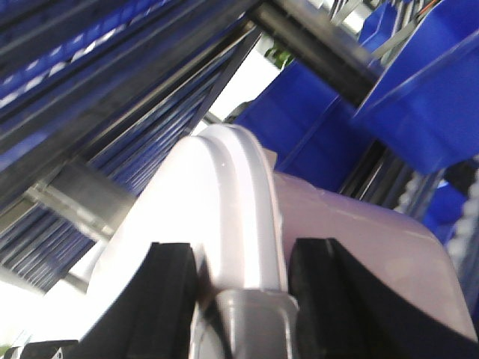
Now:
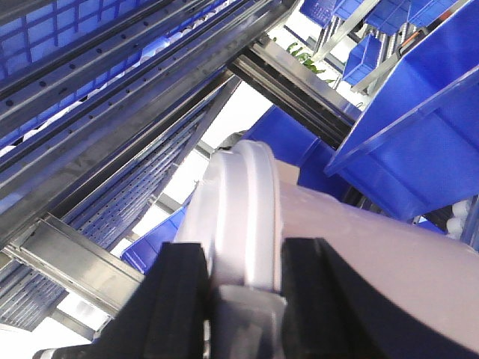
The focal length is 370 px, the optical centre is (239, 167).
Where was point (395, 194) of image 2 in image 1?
[422, 145]
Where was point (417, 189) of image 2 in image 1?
[446, 139]
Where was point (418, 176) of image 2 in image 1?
[448, 125]
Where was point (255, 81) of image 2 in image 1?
[275, 35]
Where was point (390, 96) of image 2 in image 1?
[416, 51]
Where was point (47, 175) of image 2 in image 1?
[74, 113]
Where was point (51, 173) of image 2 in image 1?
[77, 111]
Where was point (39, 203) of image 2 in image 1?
[66, 141]
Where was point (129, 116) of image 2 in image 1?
[152, 59]
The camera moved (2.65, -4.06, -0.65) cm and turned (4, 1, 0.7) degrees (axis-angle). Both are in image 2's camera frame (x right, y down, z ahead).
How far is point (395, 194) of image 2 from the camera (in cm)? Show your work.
In image 1: (422, 145)
Lens distortion: small
Corrected for the turn = (422, 145) rotated by (-4, -1, -0.7) degrees = (414, 169)
Shift in y = 169 - 194 = -25 px
Pixels from centre = 169 - 167 = 2 px
Depth = (focal length * move down - pixels from centre * move ahead) / shift = (370 * (-4.06) - 2 * (-0.65)) / (-25) = (-1502.2 - (-1.3)) / (-25) = -1500.9 / (-25) = 60.0 cm
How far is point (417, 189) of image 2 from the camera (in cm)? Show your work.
In image 1: (446, 139)
Lens distortion: small
Corrected for the turn = (446, 139) rotated by (-4, -1, -0.7) degrees = (437, 163)
Shift in y = 163 - 189 = -26 px
Pixels from centre = 163 - 167 = -4 px
Depth = (focal length * move down - pixels from centre * move ahead) / shift = (370 * (-4.06) - (-4) * (-0.65)) / (-26) = (-1502.2 - 2.6) / (-26) = -1504.8 / (-26) = 57.9 cm
